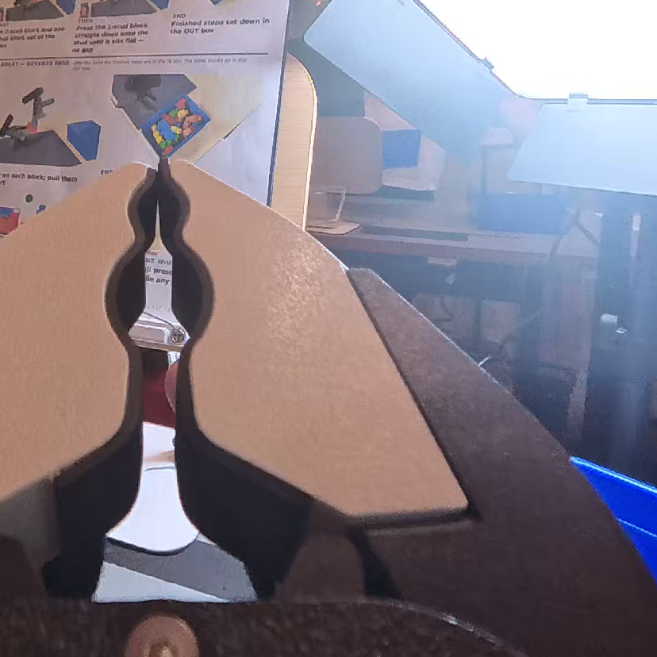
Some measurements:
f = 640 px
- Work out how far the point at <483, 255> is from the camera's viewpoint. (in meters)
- Approximately 1.592 m.
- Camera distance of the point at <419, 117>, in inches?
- Roughly 21.1 in from the viewpoint.
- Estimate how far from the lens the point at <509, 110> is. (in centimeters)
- It's roughly 60.2 cm from the lens.
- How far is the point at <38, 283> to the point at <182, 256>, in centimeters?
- 2.3 cm
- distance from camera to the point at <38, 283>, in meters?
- The camera is 0.086 m from the point at <38, 283>.
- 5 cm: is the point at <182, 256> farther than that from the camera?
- Yes
